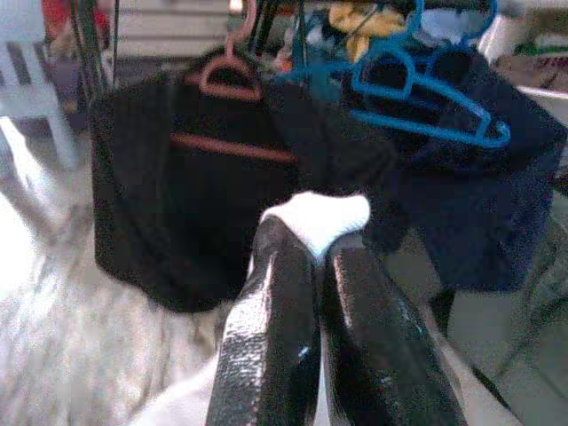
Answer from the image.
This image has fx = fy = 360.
Query: Depth of point 352,185 from the viewer (centimeters)? No need to be exact. Tell me briefly.
Result: I'd estimate 40 cm.
Query: Is point 234,153 more than 21 cm from where the picture was taken?
Result: yes
Query: what is distance between point 216,47 and point 352,185
I need it in centimeters. No need to be exact. Tell me briefly.
Result: 21 cm or so.
Query: Is it the case that point 159,287 is closer to the camera than point 82,248?
Result: yes
Query: How far into the scene is point 101,293, counting from the camera (centimeters)? No need to be exact. Tell me briefly.
Result: It's roughly 97 cm from the lens.
Query: point 216,47 further than 80 cm from cam
Result: no
Query: please estimate depth for point 70,231
I need it in centimeters. No need to be exact. Tell me briefly.
Result: About 113 cm.
Query: Q: distance between point 234,153 and point 159,287 (centimeters)? No need to be exact. Tell me briefly.
Result: approx 27 cm
